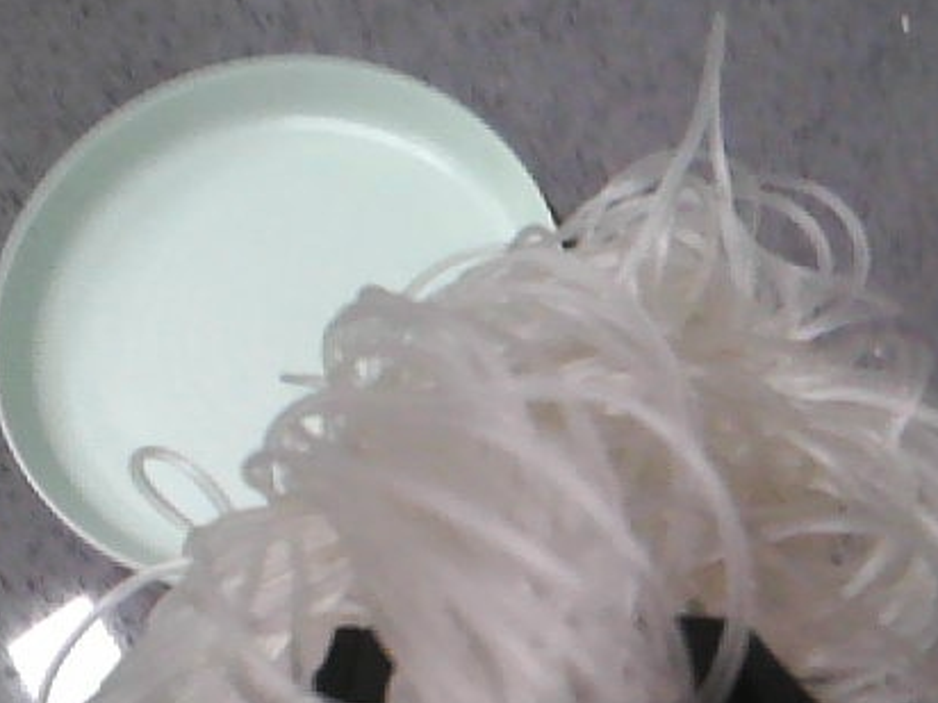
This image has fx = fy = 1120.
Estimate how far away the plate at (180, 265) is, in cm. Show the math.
Actual span ≈ 18.2 cm
Edge pixels: (18, 462), (420, 82)
Span in pixels = √((420 − 18)² + (462 − 82)²) = 553 px
Distance = focal length × actual span / span in pixels = 1120 × 18.2 / 553 = 36.9 cm
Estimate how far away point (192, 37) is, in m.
0.424
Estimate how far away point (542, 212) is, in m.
0.373
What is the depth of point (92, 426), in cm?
36.3
